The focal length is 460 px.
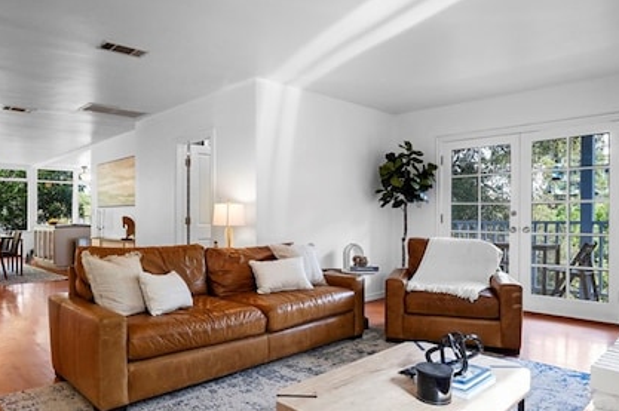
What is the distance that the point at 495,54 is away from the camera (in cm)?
426

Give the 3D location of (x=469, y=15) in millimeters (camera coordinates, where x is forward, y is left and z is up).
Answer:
(3425, -1101, 1323)

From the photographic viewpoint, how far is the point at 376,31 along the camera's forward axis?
3.68 m

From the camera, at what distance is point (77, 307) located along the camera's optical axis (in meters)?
2.56

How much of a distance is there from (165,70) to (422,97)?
118 inches

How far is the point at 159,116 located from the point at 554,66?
463cm

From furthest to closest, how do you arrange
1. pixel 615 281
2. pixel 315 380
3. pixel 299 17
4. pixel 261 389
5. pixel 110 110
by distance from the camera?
pixel 110 110 > pixel 615 281 > pixel 299 17 > pixel 261 389 > pixel 315 380

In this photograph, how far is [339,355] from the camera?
3.55 m

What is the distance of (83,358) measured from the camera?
241 centimetres

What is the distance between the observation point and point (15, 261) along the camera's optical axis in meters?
8.24

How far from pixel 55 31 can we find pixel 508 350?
169 inches

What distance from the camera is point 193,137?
5.65m

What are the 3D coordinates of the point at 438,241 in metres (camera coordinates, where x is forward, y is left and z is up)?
(4.42, -1.18, -0.34)

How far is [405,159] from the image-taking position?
6.23 m

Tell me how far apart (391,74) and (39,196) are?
33.2 feet

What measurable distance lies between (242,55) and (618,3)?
2747 mm

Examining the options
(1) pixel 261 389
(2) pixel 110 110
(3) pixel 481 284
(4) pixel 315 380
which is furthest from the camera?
(2) pixel 110 110

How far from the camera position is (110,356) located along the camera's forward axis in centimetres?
230

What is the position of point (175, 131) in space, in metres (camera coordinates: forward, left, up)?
(5.91, 1.78, 0.97)

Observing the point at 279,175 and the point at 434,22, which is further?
the point at 279,175

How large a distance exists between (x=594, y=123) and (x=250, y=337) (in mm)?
4258

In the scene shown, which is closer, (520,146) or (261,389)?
(261,389)

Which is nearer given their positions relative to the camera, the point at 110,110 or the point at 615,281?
the point at 615,281
